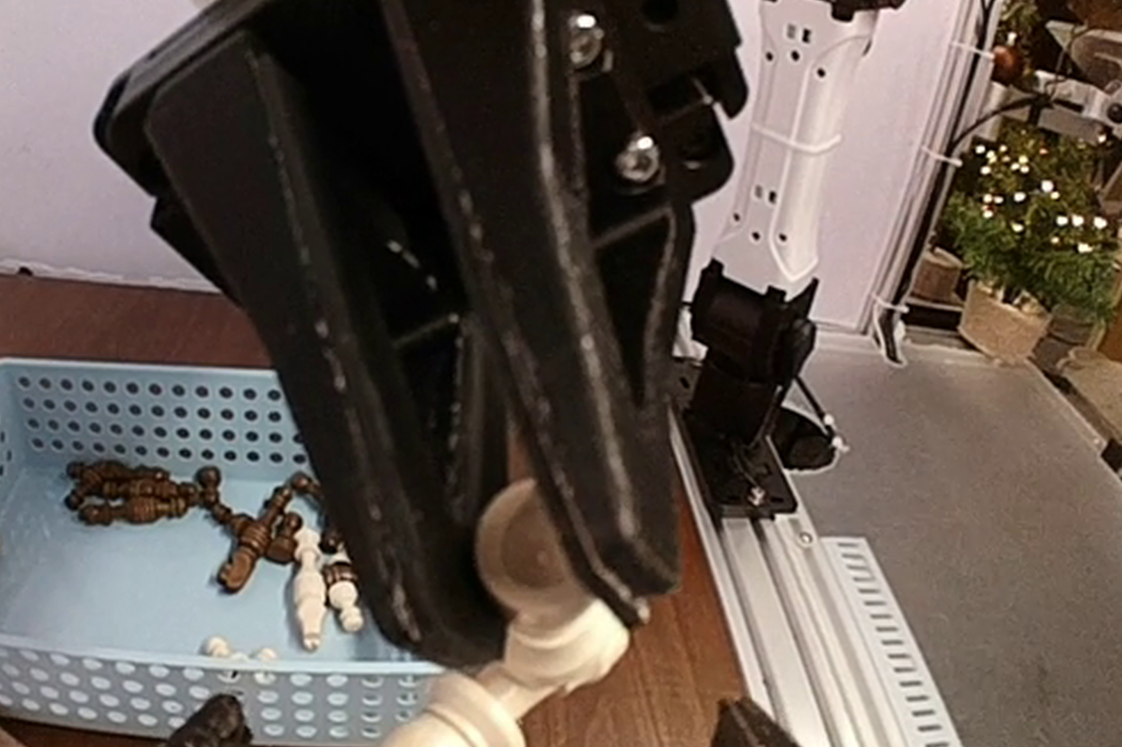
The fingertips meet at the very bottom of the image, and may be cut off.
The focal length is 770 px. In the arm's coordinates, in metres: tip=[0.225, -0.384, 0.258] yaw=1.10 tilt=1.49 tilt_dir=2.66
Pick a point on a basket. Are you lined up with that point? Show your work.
Basket: pixel (126, 583)
Going straight down, the gripper lands at: (485, 740)
Offset right in the picture ≈ -0.181 m
Offset up in the picture ≈ 0.217 m
Picture right, in the arm's axes = (cos(yaw), sin(yaw)) = (cos(1.10), sin(1.10)) = (0.454, 0.891)
Picture up, in the arm's axes = (-sin(yaw), cos(yaw)) = (-0.891, 0.454)
Move = offset right * picture right + offset up * picture up = -0.181 * (0.454, 0.891) + 0.217 * (-0.891, 0.454) = (-0.276, -0.063) m
New position = tip + move = (0.225, -0.384) + (-0.276, -0.063) = (-0.051, -0.447) m
Length of the move = sqrt((-0.276)^2 + (-0.063)^2) = 0.283 m
Lined up (within 0.02 m)? 0.283 >= 0.02, so no
